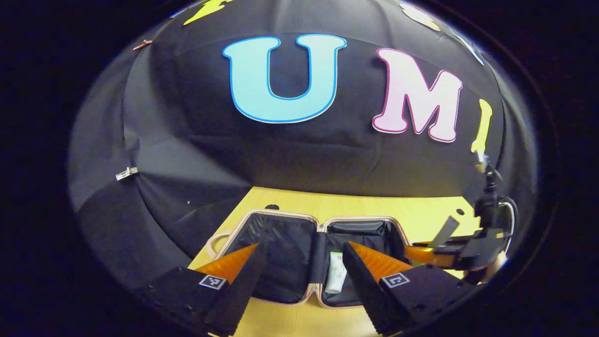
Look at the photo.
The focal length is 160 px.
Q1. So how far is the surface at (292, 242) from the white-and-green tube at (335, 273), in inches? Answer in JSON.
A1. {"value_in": 6.1}

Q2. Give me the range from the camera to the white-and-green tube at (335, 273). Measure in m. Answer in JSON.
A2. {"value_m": 0.278}

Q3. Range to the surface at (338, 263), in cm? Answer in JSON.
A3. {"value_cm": 30.5}

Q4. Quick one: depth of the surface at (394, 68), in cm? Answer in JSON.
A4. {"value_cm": 27.9}

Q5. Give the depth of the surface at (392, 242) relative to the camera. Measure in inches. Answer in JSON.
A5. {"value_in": 13.4}

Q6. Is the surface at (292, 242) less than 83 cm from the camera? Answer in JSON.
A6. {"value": true}

